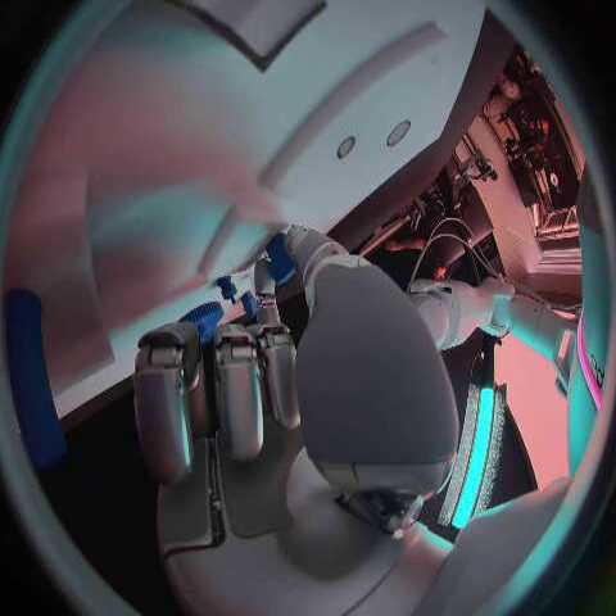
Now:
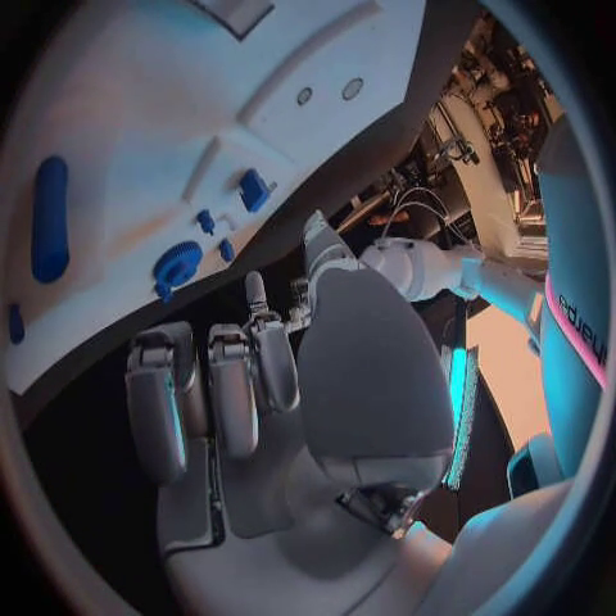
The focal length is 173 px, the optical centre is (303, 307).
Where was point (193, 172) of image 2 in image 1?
[208, 247]
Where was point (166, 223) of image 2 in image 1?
[181, 296]
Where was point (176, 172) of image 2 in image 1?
[187, 252]
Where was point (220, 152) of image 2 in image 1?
[240, 223]
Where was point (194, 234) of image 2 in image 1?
[215, 298]
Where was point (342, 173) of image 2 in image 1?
[369, 213]
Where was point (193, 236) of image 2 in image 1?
[214, 299]
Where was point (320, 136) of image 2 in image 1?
[354, 187]
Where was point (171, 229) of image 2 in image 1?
[188, 298]
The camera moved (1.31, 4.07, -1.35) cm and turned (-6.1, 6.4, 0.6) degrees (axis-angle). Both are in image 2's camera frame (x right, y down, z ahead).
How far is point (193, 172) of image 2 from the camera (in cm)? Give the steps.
Same point in image 1: (208, 247)
Lens distortion: too large to triangulate
Estimated depth ≈ 9.5 cm
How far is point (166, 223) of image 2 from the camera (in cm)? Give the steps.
Same point in image 1: (181, 296)
Lens distortion: too large to triangulate
Estimated depth ≈ 11.5 cm
